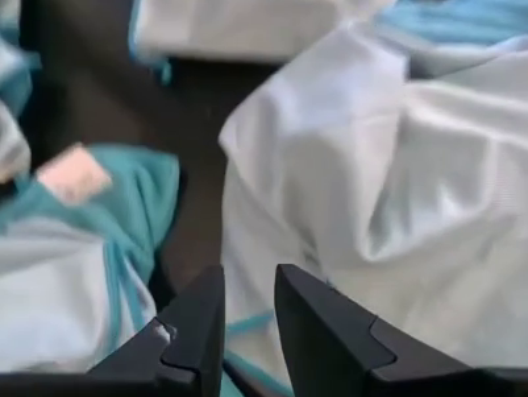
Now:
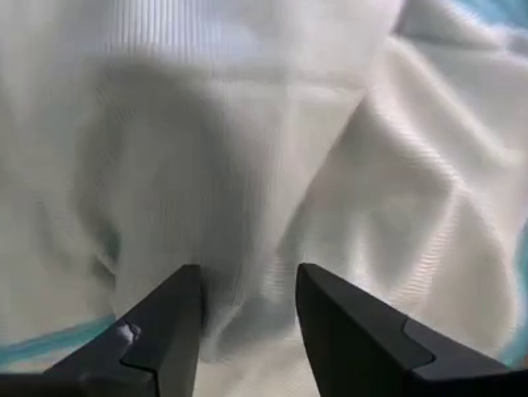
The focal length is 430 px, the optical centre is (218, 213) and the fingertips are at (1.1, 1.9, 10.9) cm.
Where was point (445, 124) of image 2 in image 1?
[477, 110]
